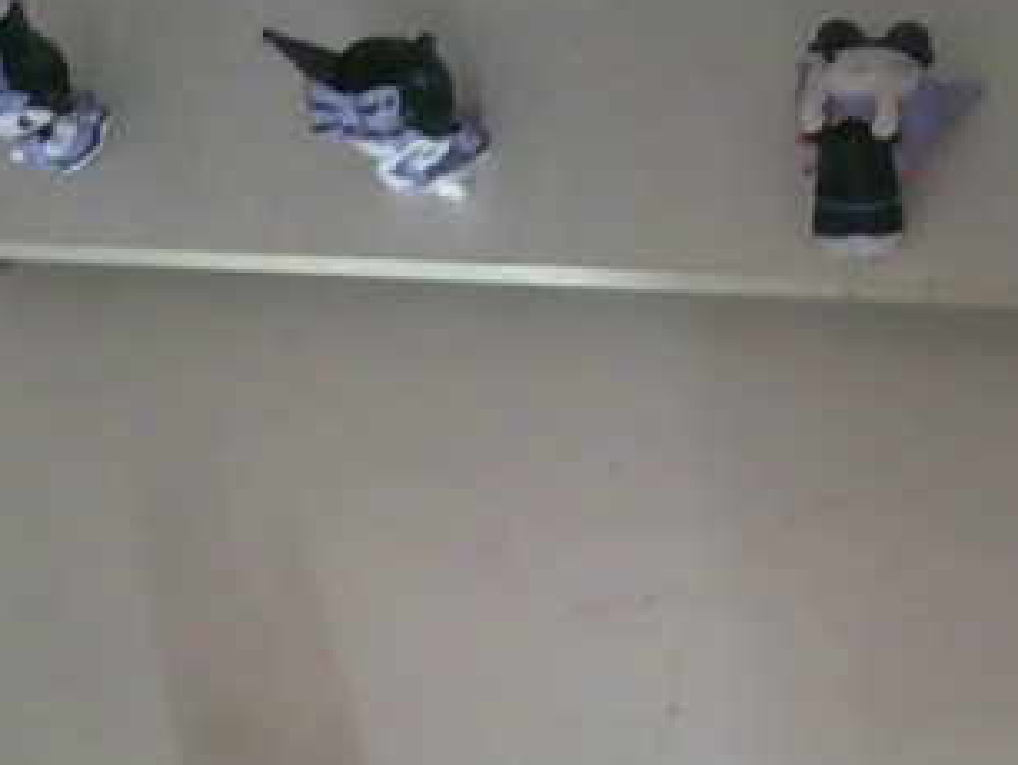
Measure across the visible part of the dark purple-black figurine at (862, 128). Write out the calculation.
Real size ≈ 5.5 cm
Edges: (812, 219), (920, 25)
Apparent size = √((920 − 812)² + (219 − 25)²) = 222 px
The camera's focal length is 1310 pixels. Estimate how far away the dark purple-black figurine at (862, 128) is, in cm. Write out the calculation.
Distance = focal length × real size / apparent size = 1310 × 5.5 / 222 = 32.5 cm
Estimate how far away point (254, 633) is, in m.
0.444
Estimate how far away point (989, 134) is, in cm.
34.4
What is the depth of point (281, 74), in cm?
42.1
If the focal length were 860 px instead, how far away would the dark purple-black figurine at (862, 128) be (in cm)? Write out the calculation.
Distance = focal length × real size / apparent size = 860 × 5.5 / 222 = 21.3 cm
